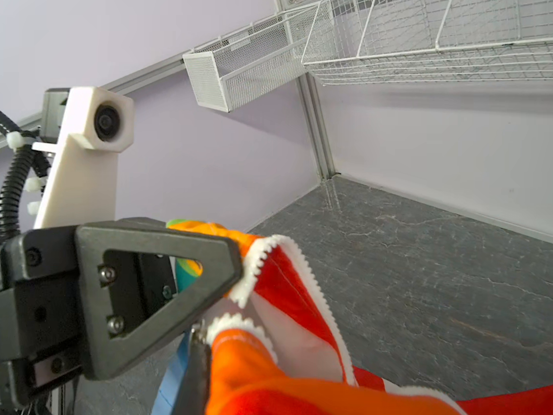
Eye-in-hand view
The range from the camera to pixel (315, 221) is 73.7 cm.
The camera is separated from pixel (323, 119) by 86.0 cm.
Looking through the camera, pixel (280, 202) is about 89.0 cm away.
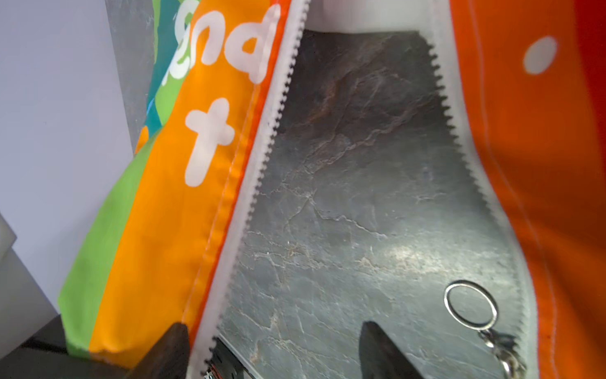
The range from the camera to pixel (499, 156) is 9.5 cm.
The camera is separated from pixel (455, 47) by 9.5 cm.
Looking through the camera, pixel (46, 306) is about 14.0 cm away.
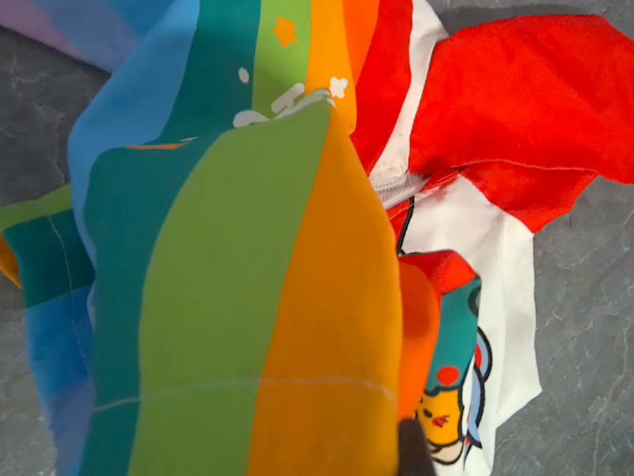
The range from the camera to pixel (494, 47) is 34.1 cm.
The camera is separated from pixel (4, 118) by 25.4 cm.
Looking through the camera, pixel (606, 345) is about 42.8 cm away.
